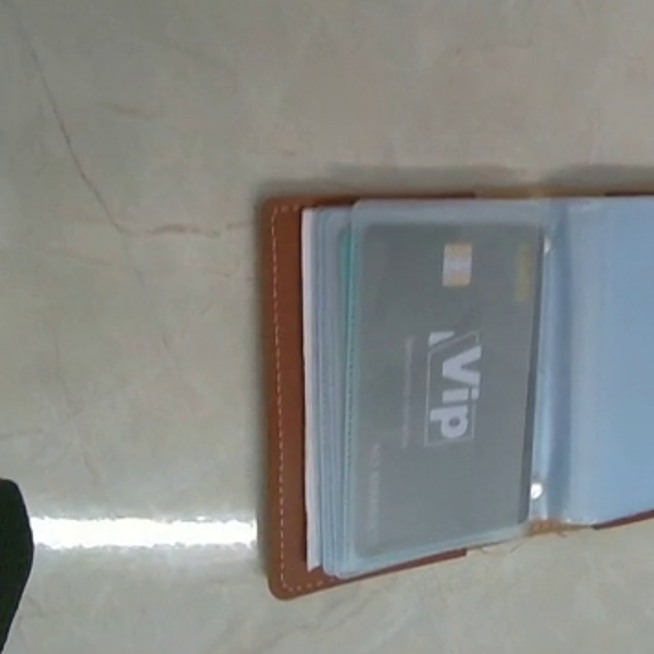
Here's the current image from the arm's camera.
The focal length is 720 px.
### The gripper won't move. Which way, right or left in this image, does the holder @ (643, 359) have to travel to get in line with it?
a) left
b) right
a

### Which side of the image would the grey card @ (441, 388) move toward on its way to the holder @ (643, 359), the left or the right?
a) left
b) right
b

